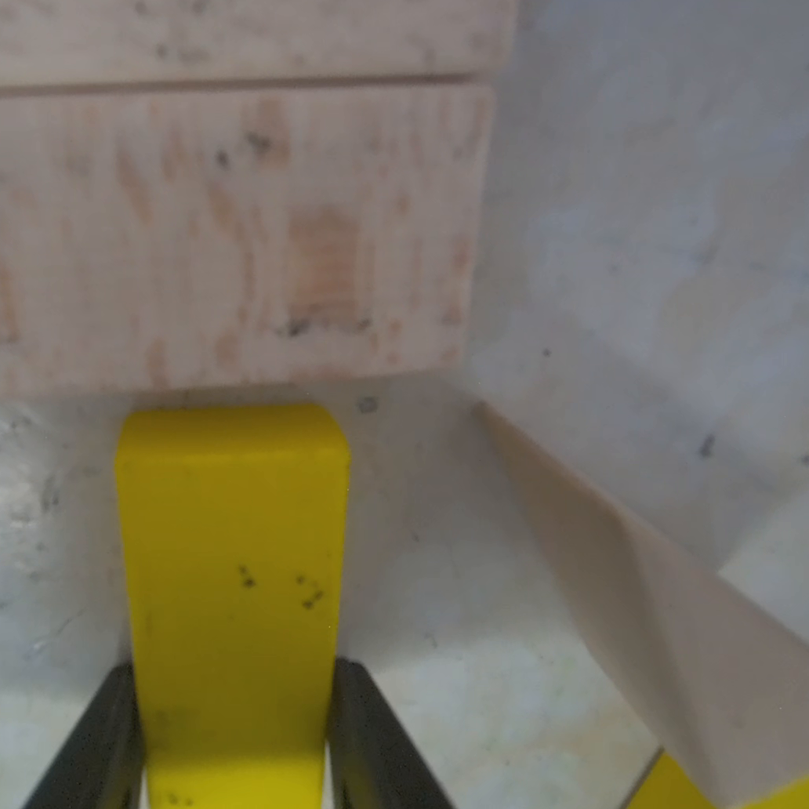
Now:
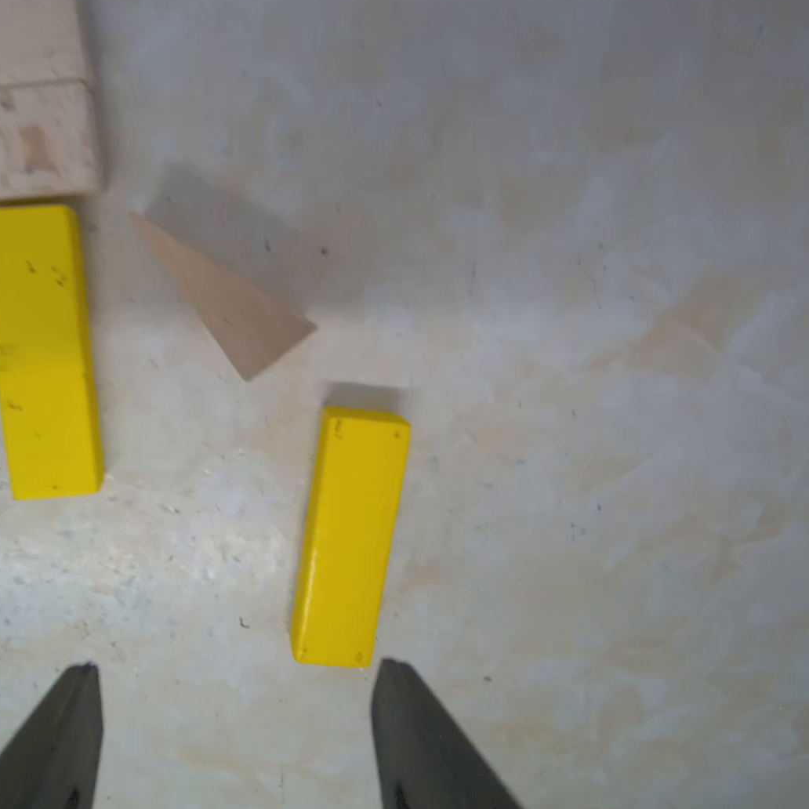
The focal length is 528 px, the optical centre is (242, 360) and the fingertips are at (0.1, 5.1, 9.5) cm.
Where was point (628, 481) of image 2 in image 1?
out of view
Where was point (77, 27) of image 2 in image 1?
out of view
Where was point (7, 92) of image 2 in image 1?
[271, 101]
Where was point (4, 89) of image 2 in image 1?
[262, 93]
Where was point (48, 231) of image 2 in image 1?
[303, 502]
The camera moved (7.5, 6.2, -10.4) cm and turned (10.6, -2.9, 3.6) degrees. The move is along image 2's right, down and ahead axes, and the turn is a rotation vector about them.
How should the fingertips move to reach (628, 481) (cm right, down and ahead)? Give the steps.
Same point in image 1: out of view, so can't triangulate
Estimated depth ≈ 20.7 cm
Right of the camera ≈ 15.2 cm
Down from the camera ≈ 4.4 cm
From the fingertips = (right, down, depth) - fingertips = (15.2, 4.4, 20.7) - (0.1, 5.1, 9.5) = (15.1, -0.7, 11.2) cm
Between the fingers? no
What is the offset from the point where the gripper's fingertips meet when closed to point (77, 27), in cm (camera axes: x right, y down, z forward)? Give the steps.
Same point in image 1: out of view, so can't triangulate
Estimated depth ≈ 15.5 cm
Right of the camera ≈ -4.8 cm
Down from the camera ≈ -9.2 cm
From the fingertips = (right, down, depth) - fingertips = (-4.8, -9.2, 15.5) - (0.1, 5.1, 9.5) = (-4.9, -14.3, 6.0) cm
Between the fingers? no
